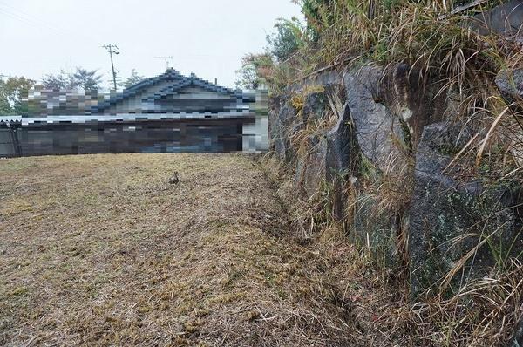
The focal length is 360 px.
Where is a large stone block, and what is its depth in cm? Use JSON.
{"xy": [454, 214], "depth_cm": 248.7}
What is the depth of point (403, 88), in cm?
315.0
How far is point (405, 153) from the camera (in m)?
3.066
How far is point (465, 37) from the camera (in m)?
2.806
